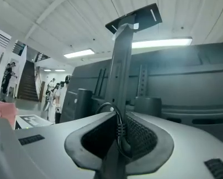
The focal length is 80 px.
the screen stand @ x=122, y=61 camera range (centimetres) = 23.9
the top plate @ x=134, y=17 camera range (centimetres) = 23.6
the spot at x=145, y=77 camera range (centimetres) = 25.9
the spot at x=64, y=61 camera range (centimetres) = 414.0
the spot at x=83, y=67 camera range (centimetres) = 64.8
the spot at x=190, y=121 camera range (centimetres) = 12.1
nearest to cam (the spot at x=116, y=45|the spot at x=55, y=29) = spot at x=116, y=45
